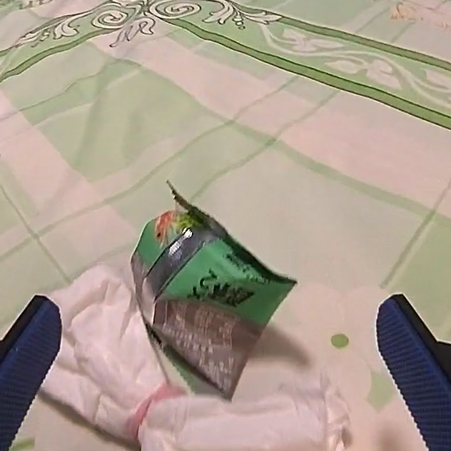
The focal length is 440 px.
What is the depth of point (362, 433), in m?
0.147
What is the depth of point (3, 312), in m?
0.212
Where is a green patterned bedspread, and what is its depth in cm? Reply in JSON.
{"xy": [382, 135], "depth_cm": 30.3}
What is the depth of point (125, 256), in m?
0.246
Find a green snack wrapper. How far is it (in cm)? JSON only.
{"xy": [207, 296], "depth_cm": 16.7}
